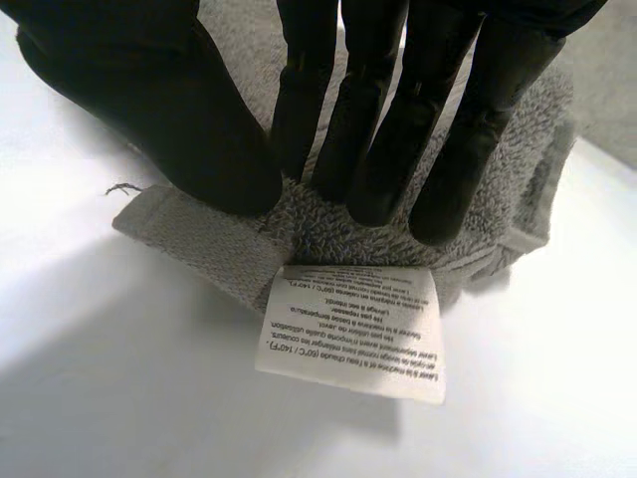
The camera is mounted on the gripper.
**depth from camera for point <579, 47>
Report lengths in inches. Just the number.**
22.8

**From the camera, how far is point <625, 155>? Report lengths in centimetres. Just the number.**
60.1

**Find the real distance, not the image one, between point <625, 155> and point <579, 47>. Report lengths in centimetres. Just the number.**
18.1

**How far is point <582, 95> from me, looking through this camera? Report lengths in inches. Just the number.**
23.6

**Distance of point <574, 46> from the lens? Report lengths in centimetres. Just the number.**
58.1

